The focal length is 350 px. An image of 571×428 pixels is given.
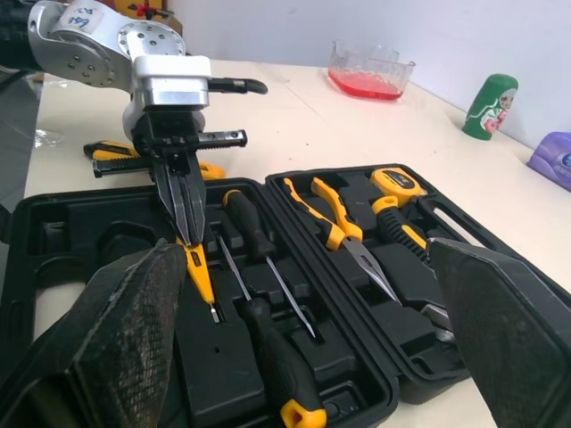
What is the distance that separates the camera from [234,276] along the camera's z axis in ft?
0.806

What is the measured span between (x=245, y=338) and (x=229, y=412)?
0.139ft

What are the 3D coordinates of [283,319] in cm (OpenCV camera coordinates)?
(0.0, 6.8, 22.6)

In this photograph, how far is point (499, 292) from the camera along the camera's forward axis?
0.224 ft

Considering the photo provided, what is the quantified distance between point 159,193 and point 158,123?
5.2cm

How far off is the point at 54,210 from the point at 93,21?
5.89 inches

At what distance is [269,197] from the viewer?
319 mm

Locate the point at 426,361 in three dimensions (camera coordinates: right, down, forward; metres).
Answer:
(0.088, 0.090, 0.213)

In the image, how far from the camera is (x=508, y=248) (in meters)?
0.329

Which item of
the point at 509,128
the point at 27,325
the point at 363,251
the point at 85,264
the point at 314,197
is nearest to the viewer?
the point at 27,325

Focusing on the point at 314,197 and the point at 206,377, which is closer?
the point at 206,377

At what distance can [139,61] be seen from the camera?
9.06 inches

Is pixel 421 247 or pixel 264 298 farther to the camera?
pixel 421 247

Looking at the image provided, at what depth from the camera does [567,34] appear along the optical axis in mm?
587

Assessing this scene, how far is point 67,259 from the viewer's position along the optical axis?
0.226m

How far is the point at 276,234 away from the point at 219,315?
0.085 metres

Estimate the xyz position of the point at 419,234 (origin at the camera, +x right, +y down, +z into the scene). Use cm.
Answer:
(12.5, 1.8, 31.9)

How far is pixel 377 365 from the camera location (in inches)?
7.92

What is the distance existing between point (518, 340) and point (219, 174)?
0.332m

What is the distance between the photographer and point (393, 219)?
1.073 ft

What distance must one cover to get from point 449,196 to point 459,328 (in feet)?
1.286

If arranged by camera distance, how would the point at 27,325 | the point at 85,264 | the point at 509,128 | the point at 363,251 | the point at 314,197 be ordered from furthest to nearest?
the point at 509,128 > the point at 314,197 > the point at 363,251 > the point at 85,264 > the point at 27,325

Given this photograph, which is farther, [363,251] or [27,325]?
[363,251]
